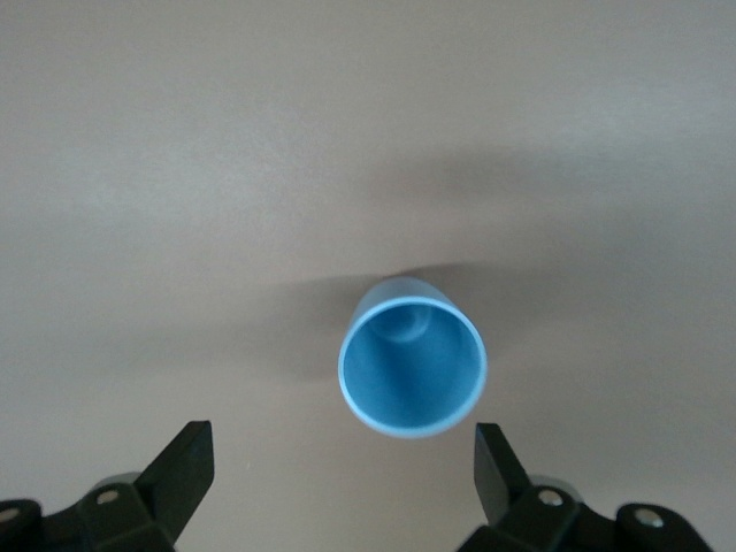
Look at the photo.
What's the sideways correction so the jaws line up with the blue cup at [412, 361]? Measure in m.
Probably 0.037 meters to the right.
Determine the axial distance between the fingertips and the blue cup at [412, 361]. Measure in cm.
Estimated 13.3 centimeters.
